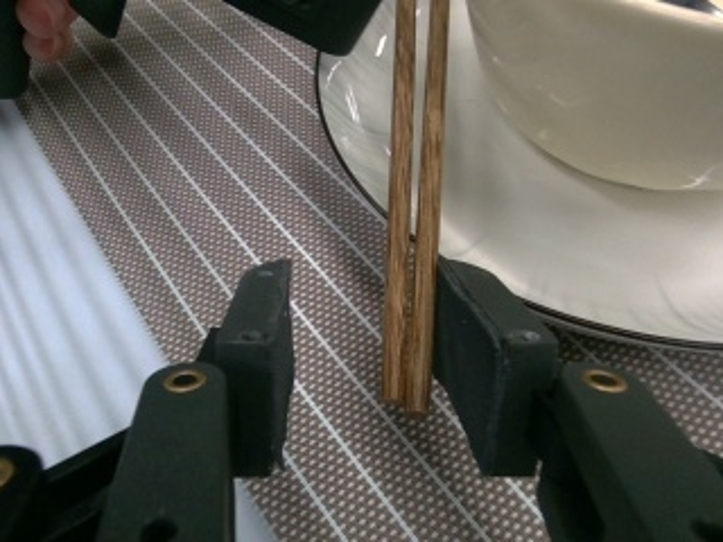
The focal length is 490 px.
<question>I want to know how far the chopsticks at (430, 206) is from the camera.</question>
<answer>96 mm</answer>
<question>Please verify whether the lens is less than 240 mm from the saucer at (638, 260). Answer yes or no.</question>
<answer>Yes</answer>
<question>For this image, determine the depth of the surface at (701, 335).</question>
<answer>105 mm</answer>
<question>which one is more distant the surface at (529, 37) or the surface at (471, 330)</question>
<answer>The surface at (529, 37)</answer>
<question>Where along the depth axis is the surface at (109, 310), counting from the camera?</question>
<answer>146 mm</answer>
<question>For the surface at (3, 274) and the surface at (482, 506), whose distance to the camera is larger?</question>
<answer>The surface at (3, 274)</answer>
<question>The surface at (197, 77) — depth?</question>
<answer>196 mm</answer>
